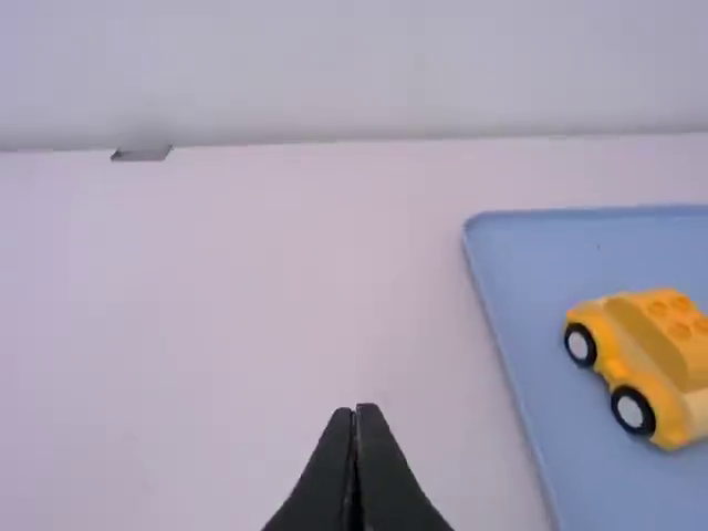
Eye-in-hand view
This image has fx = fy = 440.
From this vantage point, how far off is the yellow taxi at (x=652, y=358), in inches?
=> Approx. 9.5 inches.
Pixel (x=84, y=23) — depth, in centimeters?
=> Approx. 46.2 centimeters.
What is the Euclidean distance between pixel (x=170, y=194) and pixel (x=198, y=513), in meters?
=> Approx. 0.326 meters.
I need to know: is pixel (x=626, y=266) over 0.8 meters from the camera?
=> Nope.
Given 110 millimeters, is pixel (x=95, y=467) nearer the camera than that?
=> Nope.
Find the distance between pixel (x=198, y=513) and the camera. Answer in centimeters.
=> Approx. 22.7 centimeters.
